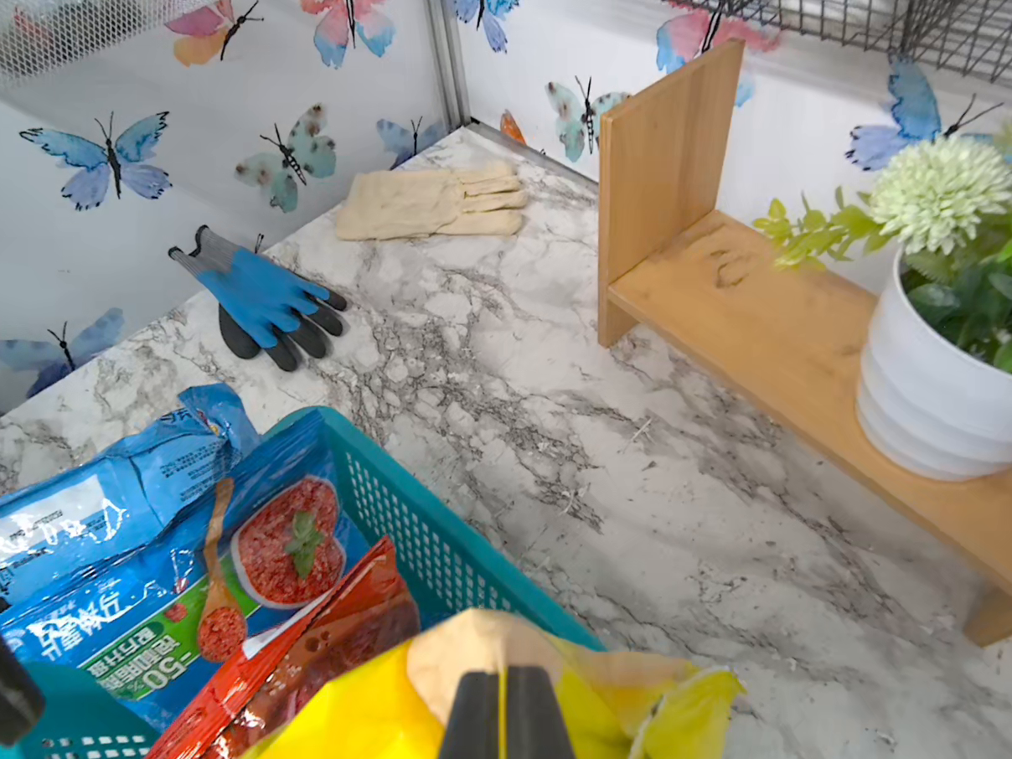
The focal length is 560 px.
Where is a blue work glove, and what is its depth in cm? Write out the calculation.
Location: (280, 308)
Edge pixels: (228, 344), (270, 261)
Size in the image = √((270 - 228)² + (344 - 261)²) = 93 px
Actual size ≈ 10.6 cm
Distance = focal length · actual size / size in the image = 560 · 10.6 / 93 = 63.8 cm
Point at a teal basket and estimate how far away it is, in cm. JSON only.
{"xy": [459, 573], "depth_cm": 36.8}
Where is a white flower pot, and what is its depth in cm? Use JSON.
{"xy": [956, 420], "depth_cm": 31.0}
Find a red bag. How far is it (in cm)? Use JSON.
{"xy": [258, 692], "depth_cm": 20.7}
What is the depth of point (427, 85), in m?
0.844
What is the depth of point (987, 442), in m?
0.310
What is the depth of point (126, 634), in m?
0.241
